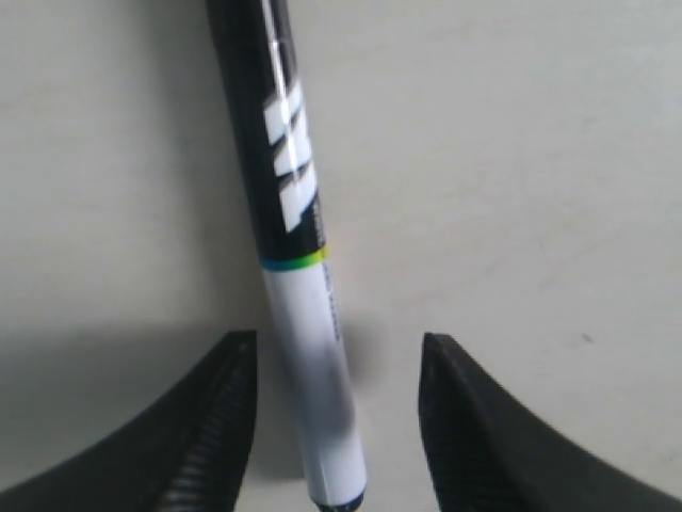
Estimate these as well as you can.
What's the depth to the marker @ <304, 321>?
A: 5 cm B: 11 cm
B
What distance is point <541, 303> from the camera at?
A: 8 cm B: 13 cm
B
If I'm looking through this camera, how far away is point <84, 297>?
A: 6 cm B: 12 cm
B
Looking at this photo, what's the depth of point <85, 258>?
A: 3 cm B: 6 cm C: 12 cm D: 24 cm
C
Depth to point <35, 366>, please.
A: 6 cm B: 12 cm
B
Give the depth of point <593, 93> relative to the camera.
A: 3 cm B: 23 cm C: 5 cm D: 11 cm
D
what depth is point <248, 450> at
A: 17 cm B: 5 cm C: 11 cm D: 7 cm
C
